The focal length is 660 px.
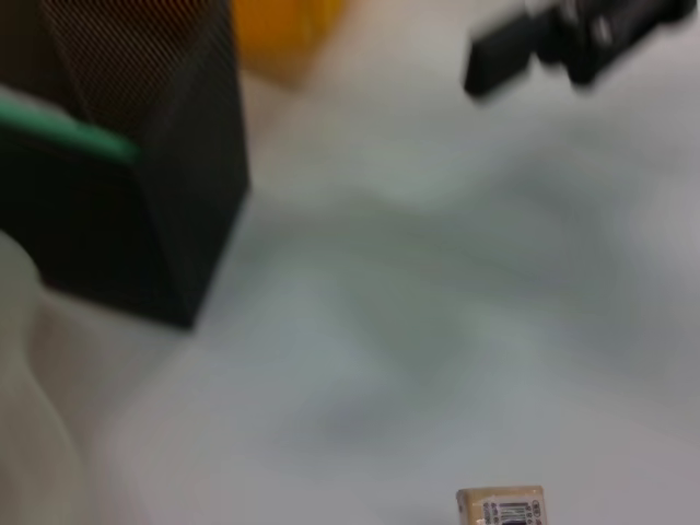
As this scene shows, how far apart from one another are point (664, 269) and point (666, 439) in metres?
0.071

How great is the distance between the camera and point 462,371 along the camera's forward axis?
0.255 metres

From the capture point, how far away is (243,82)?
0.312m

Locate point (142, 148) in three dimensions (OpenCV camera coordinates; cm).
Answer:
(-5.0, -3.0, 16.9)

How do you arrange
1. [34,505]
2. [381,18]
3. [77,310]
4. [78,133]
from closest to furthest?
[78,133]
[34,505]
[77,310]
[381,18]

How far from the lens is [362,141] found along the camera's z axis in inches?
11.75

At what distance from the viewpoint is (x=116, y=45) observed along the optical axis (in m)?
0.225

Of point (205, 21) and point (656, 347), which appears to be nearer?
point (205, 21)

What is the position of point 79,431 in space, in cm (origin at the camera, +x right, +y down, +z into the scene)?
(-9.2, 5.8, 23.6)

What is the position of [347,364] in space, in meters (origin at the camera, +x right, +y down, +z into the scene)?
(0.002, 0.038, 0.253)

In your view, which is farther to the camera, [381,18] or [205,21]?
[381,18]

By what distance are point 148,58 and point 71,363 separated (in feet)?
0.370

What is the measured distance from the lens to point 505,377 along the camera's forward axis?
25.5 centimetres

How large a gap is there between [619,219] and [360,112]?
0.404 ft

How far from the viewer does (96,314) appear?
255 millimetres

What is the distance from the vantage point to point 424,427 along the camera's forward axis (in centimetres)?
24.5

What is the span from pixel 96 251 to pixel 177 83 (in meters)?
0.067

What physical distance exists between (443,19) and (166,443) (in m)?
0.241

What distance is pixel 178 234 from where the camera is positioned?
8.41 inches

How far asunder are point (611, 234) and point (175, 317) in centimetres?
18.4

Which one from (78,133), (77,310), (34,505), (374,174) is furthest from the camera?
(374,174)

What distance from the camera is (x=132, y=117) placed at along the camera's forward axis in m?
0.253
